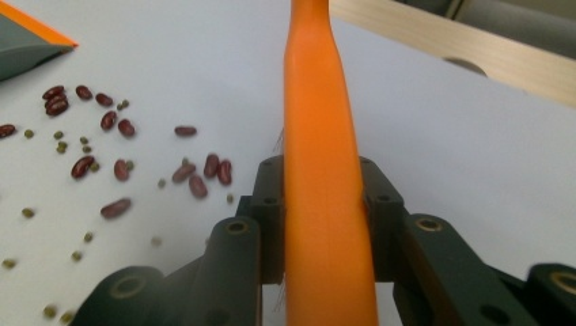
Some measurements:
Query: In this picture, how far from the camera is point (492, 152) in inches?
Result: 7.7
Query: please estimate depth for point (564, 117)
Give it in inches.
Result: 8.4
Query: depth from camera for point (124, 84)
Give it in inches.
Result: 9.0
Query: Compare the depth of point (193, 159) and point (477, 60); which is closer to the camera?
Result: point (193, 159)
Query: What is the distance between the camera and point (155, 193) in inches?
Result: 7.0
